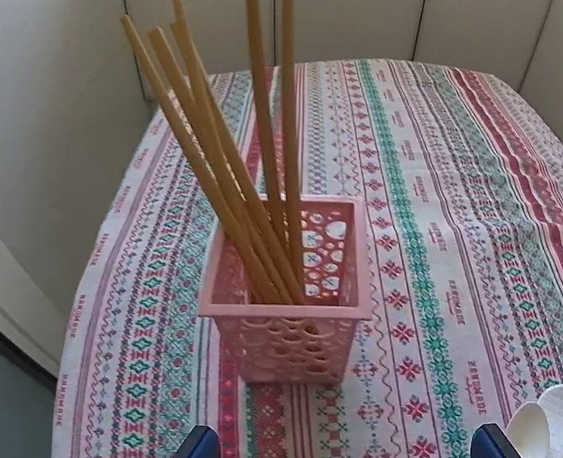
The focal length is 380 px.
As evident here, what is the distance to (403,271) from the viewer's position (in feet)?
0.964

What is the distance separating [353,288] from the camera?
0.179m

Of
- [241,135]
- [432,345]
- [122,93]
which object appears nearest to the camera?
[432,345]

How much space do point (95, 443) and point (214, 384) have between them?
0.100m

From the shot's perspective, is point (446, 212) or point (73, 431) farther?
point (446, 212)

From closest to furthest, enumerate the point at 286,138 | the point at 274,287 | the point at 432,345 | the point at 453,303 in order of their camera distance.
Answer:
the point at 286,138 → the point at 274,287 → the point at 432,345 → the point at 453,303

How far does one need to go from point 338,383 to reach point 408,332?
6.7 cm

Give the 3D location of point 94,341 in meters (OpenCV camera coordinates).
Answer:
(-0.152, 0.078, 0.265)

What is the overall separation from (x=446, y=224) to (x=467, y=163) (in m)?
0.122

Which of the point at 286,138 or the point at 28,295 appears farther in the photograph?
the point at 28,295

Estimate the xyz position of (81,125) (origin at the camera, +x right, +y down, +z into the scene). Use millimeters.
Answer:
(-427, -244, 708)

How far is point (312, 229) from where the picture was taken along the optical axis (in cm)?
22.2

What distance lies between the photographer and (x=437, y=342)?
0.249m

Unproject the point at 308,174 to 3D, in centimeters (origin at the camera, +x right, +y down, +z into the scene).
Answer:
(2.6, -5.7, 39.1)

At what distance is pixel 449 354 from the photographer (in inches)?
9.54

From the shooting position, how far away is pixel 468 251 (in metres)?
0.304

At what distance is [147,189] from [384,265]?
25.9 cm

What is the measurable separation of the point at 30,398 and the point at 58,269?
1.045 feet

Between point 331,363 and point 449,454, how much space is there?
0.102 metres

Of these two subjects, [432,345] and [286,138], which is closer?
[286,138]

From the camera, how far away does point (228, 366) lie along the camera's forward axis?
0.247 meters

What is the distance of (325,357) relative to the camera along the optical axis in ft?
0.665

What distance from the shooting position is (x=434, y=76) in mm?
568
